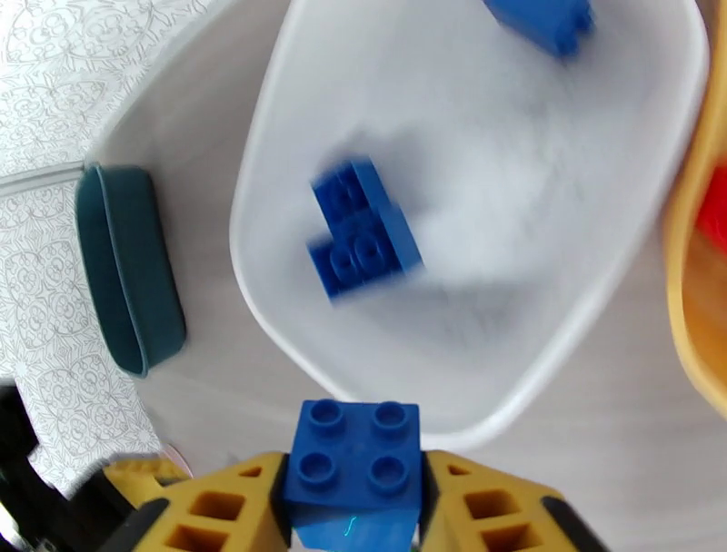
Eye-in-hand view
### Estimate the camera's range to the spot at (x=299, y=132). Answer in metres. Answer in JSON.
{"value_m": 0.186}

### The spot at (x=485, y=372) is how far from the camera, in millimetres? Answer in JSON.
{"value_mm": 203}

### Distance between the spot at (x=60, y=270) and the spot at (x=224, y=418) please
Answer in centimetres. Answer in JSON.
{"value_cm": 47.2}

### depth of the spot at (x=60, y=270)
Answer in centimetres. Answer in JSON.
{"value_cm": 54.7}

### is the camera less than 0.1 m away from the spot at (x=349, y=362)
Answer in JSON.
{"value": false}

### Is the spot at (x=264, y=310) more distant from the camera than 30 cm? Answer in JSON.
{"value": false}

